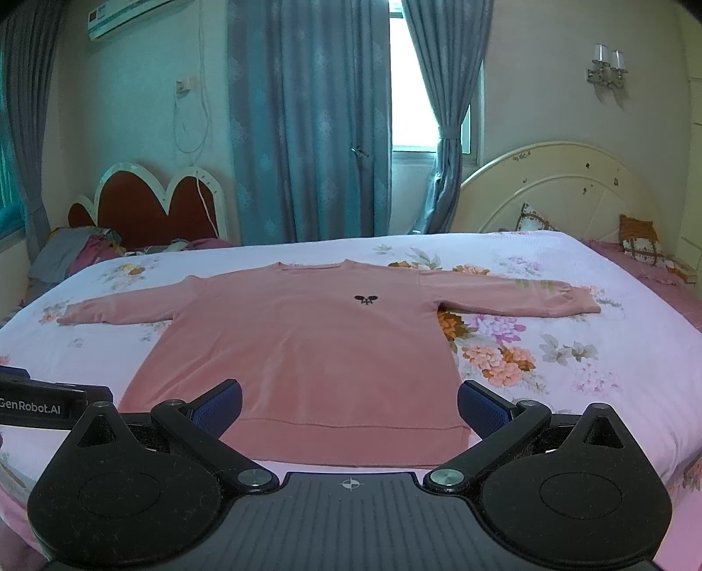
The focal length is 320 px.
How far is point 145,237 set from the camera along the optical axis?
1.808m

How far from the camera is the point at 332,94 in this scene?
1412 mm

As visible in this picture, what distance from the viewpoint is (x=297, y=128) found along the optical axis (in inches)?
59.39

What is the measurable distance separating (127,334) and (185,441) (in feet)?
2.064

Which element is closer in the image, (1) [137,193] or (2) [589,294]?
(2) [589,294]

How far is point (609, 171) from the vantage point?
4.854 feet

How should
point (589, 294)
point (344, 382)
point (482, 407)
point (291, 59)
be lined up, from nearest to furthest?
point (482, 407) < point (344, 382) < point (589, 294) < point (291, 59)

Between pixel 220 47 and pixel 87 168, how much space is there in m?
1.279

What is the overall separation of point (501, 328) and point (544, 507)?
554mm

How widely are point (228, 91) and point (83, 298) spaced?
132.6cm

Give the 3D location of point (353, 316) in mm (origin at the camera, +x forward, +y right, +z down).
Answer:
(593, 10, 24)

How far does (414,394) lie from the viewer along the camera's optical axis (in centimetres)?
41.0

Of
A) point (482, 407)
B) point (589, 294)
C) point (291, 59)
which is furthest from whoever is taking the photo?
point (291, 59)

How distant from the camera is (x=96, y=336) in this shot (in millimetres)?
540

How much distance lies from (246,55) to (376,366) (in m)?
1.735

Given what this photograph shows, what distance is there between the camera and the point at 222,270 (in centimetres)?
83.0

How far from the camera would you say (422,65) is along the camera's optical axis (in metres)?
1.309

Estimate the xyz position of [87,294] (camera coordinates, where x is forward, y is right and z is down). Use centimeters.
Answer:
(72.1, -74.6, -2.7)

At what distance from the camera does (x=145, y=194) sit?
1.695m

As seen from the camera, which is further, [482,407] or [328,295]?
[328,295]

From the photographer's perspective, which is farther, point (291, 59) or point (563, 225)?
point (563, 225)

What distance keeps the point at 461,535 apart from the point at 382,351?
1.508 ft

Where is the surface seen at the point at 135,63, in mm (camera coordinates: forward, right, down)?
(1352, -1384, -1562)
